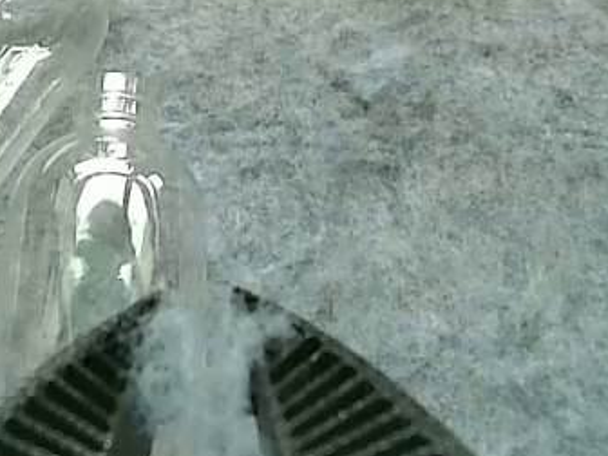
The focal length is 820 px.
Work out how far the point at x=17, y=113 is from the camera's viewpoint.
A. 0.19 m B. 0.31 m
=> A.
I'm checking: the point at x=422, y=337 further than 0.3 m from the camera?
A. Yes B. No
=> B.
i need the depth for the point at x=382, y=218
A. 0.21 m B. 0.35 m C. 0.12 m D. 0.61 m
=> A.
